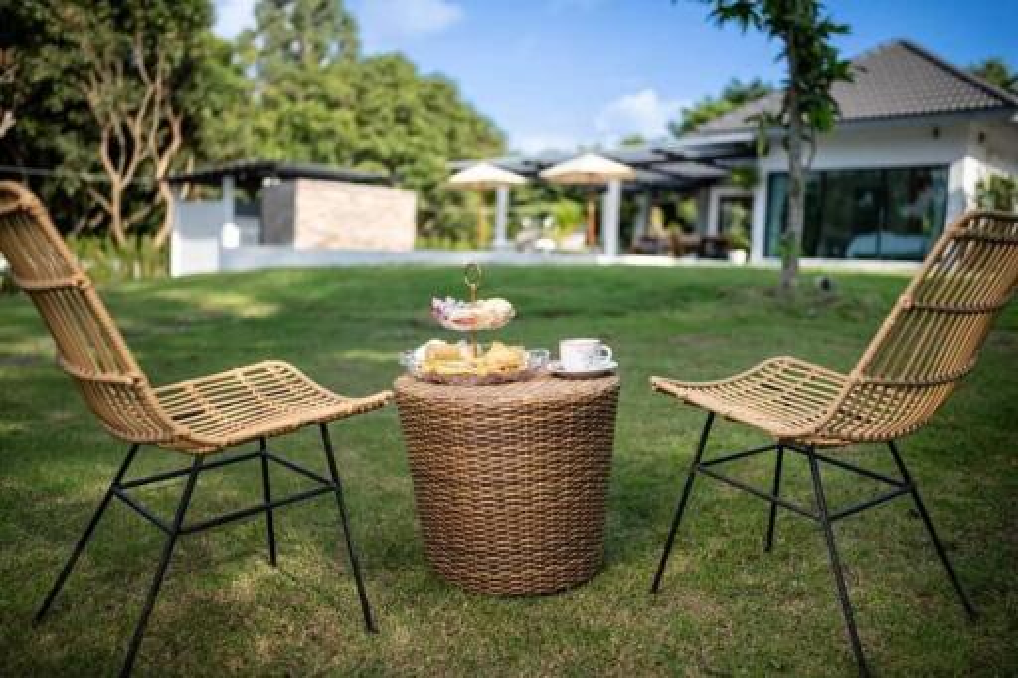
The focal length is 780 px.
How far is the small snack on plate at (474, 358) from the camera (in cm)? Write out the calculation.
Endpoints: (409, 358), (528, 358)
Real size ≈ 37.0 cm
Size in pixels = 528 − 409 = 119 px
Depth = focal length × real size ÷ size in pixels = 780 × 37.0 ÷ 119 = 242.5 cm
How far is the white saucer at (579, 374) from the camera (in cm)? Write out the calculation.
Endpoints: (547, 369), (617, 368)
Real size ≈ 21.6 cm
Size in pixels = √((617 − 547)² + (369 − 368)²) = 70 px
Depth = focal length × real size ÷ size in pixels = 780 × 21.6 ÷ 70 = 240.7 cm
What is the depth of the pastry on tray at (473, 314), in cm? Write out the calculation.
Endpoints: (431, 313), (515, 315)
Real size ≈ 26.6 cm
Size in pixels = √((515 − 431)² + (315 − 313)²) = 84 px
Depth = focal length × real size ÷ size in pixels = 780 × 26.6 ÷ 84 = 247.0 cm
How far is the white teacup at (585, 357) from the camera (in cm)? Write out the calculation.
Endpoints: (558, 355), (612, 353)
Real size ≈ 16.7 cm
Size in pixels = √((612 − 558)² + (355 − 353)²) = 54 px
Depth = focal length × real size ÷ size in pixels = 780 × 16.7 ÷ 54 = 241.2 cm
